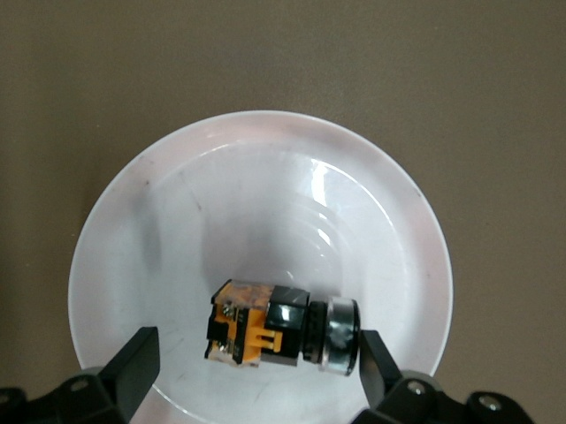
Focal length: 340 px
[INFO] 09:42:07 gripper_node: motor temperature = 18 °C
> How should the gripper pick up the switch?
Close the jaws gently around its body and lift it straight up, without squeezing the exposed terminals.
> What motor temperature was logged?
18 °C
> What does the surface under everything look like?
It is a plain, smooth brownish surface.
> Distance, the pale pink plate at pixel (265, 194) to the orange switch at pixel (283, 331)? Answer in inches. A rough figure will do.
3 in
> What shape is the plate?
Round.
